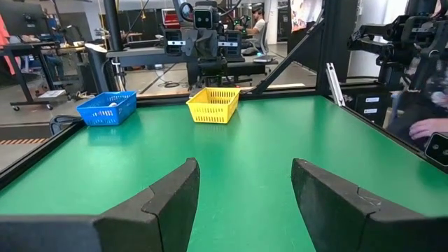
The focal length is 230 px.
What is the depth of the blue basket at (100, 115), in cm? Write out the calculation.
True size ≈ 15.3 cm
Opposite edges: (77, 110), (135, 107)
Size in the image = √((135 − 77)² + (110 − 107)²) = 58 px
Distance = focal length × true size ÷ size in the image = 230 × 15.3 ÷ 58 = 60.7 cm
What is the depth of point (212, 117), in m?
0.584
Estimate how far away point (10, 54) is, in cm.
318.1
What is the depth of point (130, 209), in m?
0.061
